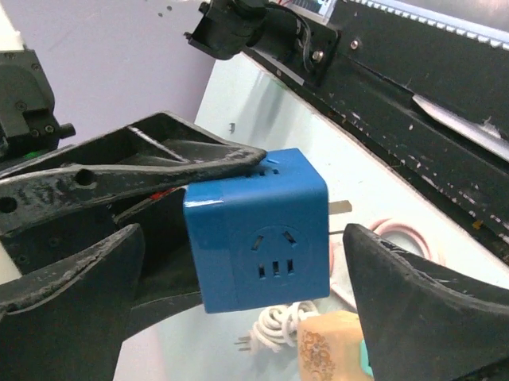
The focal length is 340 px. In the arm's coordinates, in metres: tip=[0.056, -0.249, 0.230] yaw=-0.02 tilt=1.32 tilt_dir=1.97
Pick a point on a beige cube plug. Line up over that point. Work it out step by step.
Beige cube plug: pixel (330, 336)
Where the gripper would land: (244, 231)
Gap right in the image: about -0.082 m (as if seen from straight overhead; perspective puts the point's pixel right of the landing spot)
Gap up in the image: about -0.073 m
Image right, in the arm's axes = (cos(yaw), sin(yaw)) = (cos(-0.02), sin(-0.02)) = (1.000, -0.020)
Image up, in the arm's axes = (-sin(yaw), cos(yaw)) = (0.020, 1.000)
Move = gap right * image right + gap up * image up = -0.082 * (1.000, -0.020) + (-0.073) * (0.020, 1.000) = (-0.083, -0.071) m
Goal = tip + move = (0.056, -0.249) + (-0.083, -0.071) = (-0.027, -0.320) m
Distance to move = sqrt((-0.083)^2 + (-0.071)^2) = 0.109 m
Lined up before moving (within 0.02 m)? 0.109 >= 0.02, so no
